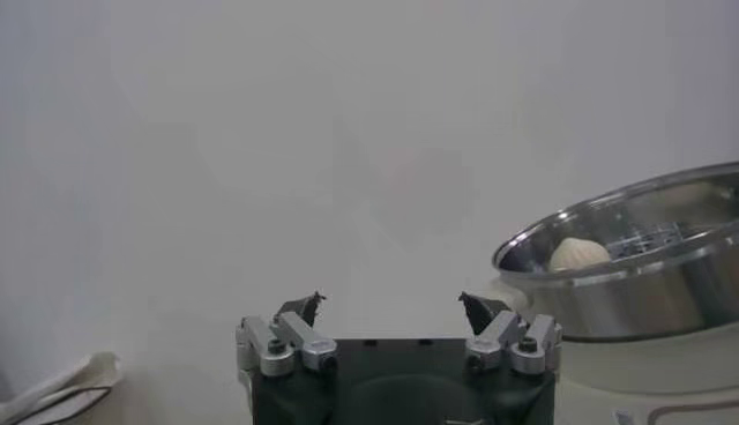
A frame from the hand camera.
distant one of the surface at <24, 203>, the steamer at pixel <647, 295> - The surface at <24, 203>.
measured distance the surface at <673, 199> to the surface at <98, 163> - 89.1 centimetres.
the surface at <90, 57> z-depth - 65.0 centimetres.
